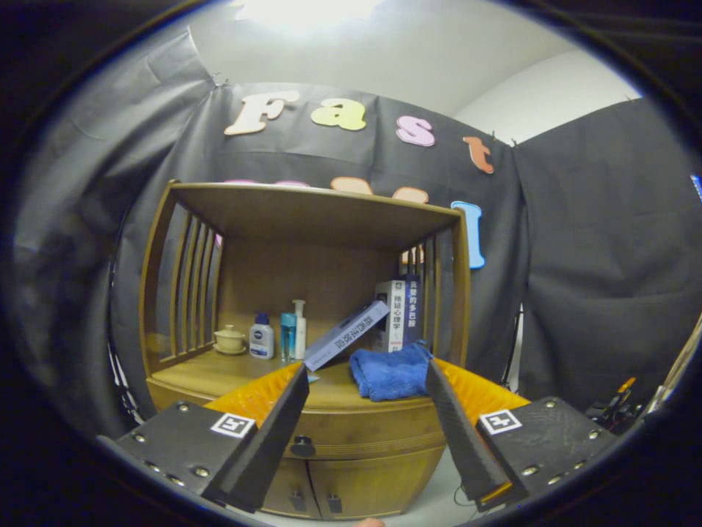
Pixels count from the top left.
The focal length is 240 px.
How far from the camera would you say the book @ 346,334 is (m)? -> 0.499 meters
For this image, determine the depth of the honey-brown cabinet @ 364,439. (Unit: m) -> 0.283 meters
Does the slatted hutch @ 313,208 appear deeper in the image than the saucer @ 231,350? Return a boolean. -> false
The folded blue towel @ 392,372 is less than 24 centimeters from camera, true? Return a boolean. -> false
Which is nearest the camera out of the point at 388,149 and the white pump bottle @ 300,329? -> the white pump bottle @ 300,329
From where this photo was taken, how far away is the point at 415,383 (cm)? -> 32.0 centimeters
